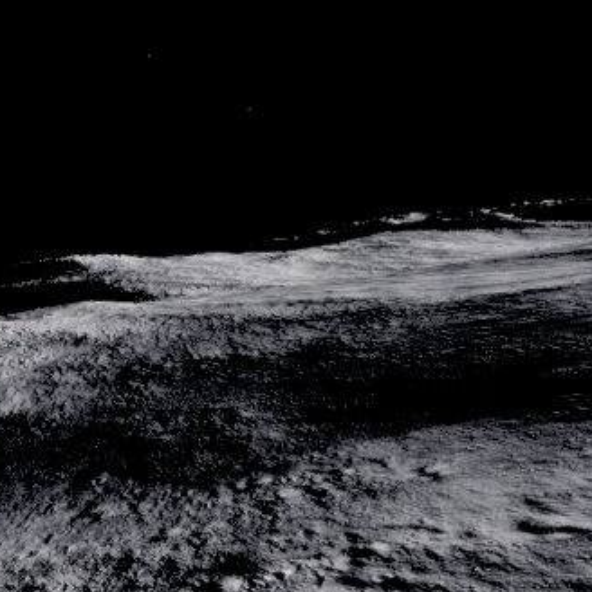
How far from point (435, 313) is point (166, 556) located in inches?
1967

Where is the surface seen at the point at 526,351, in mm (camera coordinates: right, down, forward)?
(15230, 3665, 41320)

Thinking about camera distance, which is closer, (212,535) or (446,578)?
(446,578)

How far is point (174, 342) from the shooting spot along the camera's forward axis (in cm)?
7701

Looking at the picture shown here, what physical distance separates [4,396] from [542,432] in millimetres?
53691

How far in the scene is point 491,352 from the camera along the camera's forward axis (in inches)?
1703

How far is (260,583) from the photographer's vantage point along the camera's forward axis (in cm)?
1713

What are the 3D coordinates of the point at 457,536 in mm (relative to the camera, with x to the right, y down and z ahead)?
(4435, 6810, 17402)

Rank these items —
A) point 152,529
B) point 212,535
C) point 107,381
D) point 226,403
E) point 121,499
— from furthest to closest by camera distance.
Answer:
point 107,381 → point 226,403 → point 121,499 → point 152,529 → point 212,535

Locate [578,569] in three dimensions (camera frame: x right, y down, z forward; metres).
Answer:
(6.02, 5.92, 13.69)

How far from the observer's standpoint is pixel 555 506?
59.2ft

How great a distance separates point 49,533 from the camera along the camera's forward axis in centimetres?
2886

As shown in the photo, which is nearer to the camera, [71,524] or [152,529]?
[152,529]

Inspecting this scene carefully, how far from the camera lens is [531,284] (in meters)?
79.1

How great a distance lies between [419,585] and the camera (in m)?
14.6

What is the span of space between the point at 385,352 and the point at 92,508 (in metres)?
28.6

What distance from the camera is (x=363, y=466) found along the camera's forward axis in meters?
28.8

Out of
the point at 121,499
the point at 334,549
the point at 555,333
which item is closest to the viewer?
the point at 334,549

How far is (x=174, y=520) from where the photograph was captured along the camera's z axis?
2671 cm

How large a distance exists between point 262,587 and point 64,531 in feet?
54.1

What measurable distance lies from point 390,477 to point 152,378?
40510 millimetres

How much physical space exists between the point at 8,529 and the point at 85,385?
3144 centimetres

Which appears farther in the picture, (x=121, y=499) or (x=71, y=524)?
(x=121, y=499)
